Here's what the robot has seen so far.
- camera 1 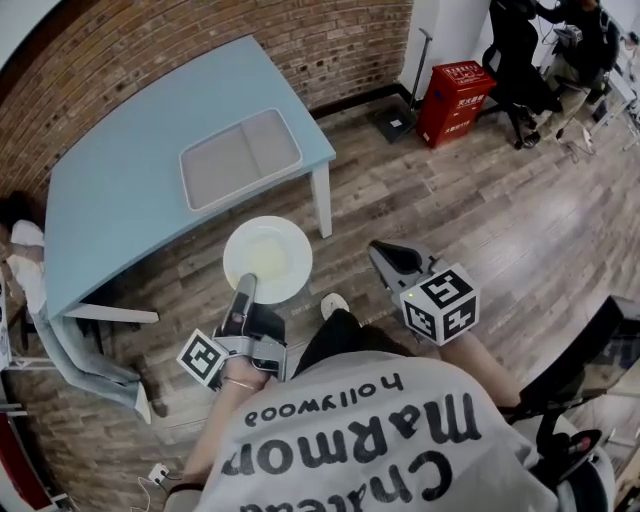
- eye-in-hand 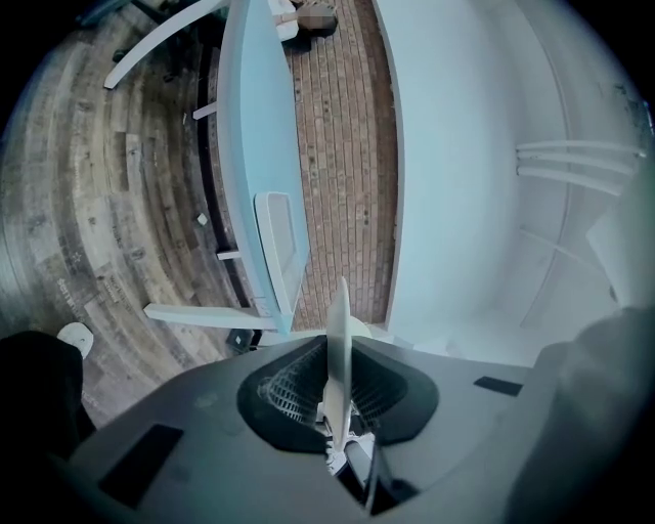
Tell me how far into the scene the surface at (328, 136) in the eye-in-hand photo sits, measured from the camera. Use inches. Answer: ~34.3 inches.
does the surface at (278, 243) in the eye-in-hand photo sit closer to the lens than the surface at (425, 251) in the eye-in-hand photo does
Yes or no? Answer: Yes.
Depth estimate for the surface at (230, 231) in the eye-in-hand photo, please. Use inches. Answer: ~42.7 inches.
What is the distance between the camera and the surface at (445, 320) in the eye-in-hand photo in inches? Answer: ~57.8 inches.
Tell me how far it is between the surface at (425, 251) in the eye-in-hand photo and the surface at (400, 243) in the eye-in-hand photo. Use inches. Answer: ~9.4 inches.
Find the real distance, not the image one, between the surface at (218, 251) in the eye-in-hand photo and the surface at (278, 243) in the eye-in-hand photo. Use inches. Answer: ~41.0 inches.
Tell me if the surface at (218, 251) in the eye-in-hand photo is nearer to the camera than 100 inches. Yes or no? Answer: Yes.
